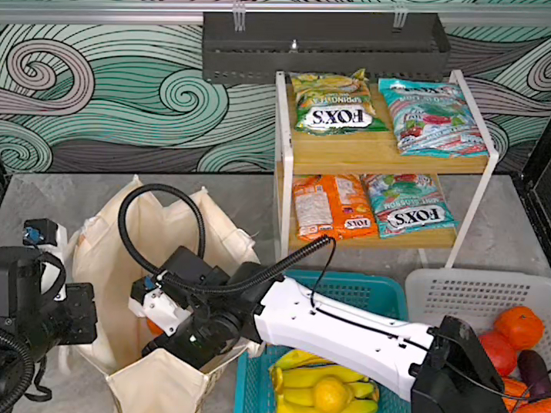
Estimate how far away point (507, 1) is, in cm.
97.0
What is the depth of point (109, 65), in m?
1.072
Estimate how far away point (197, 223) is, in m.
0.805
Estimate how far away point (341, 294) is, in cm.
95.4
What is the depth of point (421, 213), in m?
0.919
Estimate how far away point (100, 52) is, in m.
1.054
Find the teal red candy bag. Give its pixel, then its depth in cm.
(435, 120), 79.0 cm
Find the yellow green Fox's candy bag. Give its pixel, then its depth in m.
(321, 103), 0.817 m
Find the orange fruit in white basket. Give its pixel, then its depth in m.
(519, 325), 0.929 m
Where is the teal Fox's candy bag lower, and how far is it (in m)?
(402, 203), 0.930 m
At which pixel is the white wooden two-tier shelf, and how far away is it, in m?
(402, 161), 0.785 m
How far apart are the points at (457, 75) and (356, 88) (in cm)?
18.1
